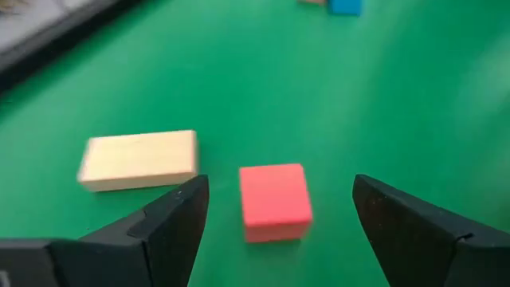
If you faced the camera, which of your ears, right or left, would be farther from the tan block @ (146,159)?
1: left 2: right
=> 1
With sorted(objs, key=lambda o: -o.x), would the tan block @ (146,159) appear before or after a detection at the image's centre column?
1: after 2: before
=> 1
In a NumPy image array indexed as img[row, col] with row 0 at the top, is the row index of the tan block @ (146,159) smaller than that of the red cube @ (276,206)?
1: no 2: yes
=> 2
